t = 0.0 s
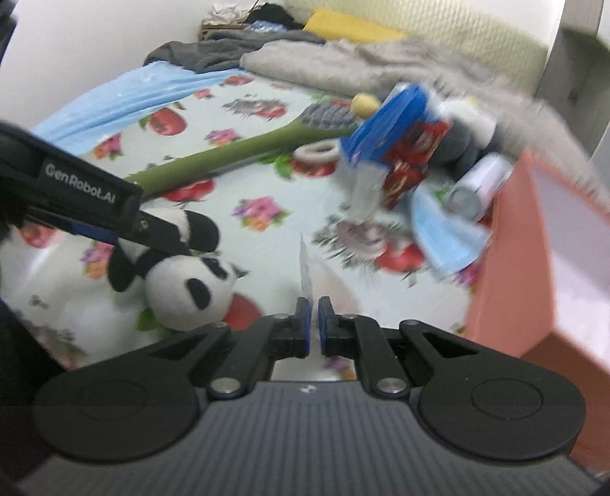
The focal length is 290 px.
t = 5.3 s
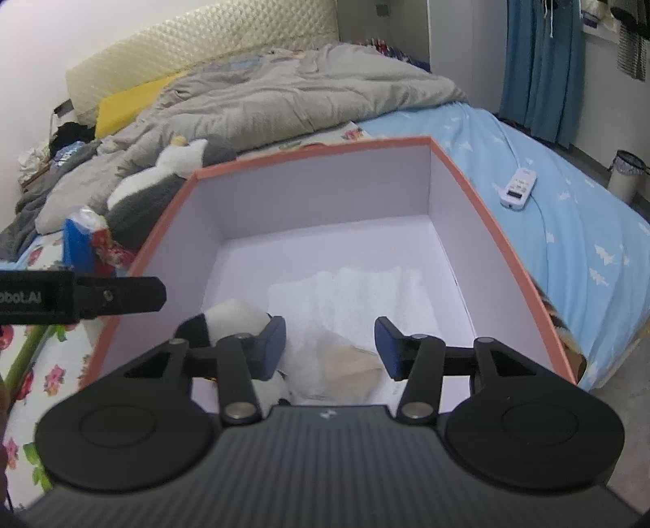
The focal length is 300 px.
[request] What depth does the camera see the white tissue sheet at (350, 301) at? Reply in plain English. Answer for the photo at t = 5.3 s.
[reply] I'd estimate 315 mm.
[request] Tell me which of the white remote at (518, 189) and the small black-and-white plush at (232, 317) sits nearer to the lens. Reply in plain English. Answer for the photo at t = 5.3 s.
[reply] Pretty sure it's the small black-and-white plush.
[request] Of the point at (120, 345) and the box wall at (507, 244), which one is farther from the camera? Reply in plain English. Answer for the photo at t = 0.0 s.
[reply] The box wall at (507, 244), I'd say.
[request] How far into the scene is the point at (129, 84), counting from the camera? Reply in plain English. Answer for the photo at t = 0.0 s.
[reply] The point at (129, 84) sits about 564 mm away.
